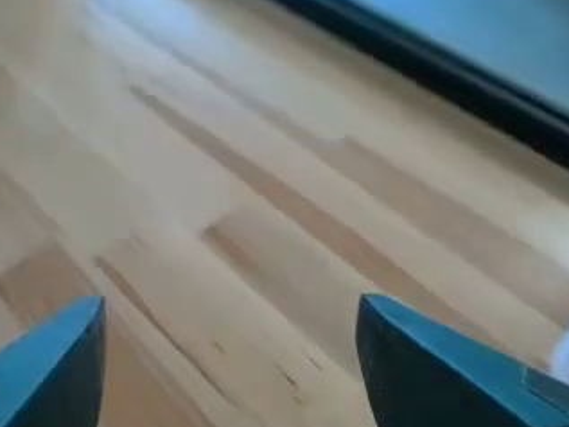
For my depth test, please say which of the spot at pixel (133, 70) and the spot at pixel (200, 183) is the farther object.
spot at pixel (133, 70)

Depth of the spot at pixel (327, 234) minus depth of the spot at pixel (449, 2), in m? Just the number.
-1.752

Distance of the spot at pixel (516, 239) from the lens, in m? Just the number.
0.318

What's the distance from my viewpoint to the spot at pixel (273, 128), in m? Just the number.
0.346

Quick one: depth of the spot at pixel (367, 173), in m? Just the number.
0.334

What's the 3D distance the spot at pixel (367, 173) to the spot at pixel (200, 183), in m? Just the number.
0.093

